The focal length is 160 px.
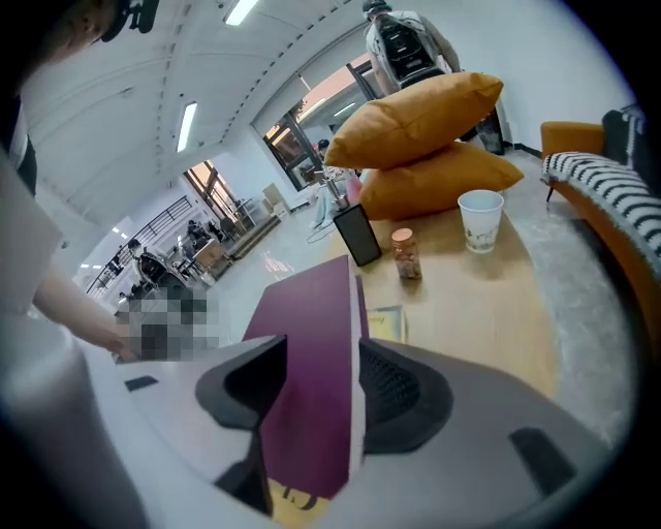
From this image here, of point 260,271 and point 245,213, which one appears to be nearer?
point 260,271

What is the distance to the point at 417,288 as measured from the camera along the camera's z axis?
232 mm

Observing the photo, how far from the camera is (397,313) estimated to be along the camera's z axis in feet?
0.51

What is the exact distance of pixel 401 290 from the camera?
24.6 cm

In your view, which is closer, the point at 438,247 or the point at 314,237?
the point at 438,247

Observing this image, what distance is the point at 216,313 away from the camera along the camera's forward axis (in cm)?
181.1

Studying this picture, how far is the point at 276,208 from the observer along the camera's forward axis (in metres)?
4.07

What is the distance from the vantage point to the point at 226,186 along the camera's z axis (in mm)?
4070

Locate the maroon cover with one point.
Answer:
[310, 393]

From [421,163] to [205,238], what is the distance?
4953 mm

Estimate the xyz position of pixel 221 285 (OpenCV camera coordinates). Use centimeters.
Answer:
(-191.8, 36.7, 261.1)

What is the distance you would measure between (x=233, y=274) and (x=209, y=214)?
3.06 metres

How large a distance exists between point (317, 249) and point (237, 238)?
3554 millimetres

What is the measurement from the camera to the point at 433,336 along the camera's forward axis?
6.62 inches

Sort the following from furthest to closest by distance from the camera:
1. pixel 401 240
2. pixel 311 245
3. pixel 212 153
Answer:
pixel 212 153, pixel 311 245, pixel 401 240

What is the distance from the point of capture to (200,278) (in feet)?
10.29

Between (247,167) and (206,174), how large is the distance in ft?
5.63

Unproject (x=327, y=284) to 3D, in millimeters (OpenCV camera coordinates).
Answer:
(4, 18, 146)
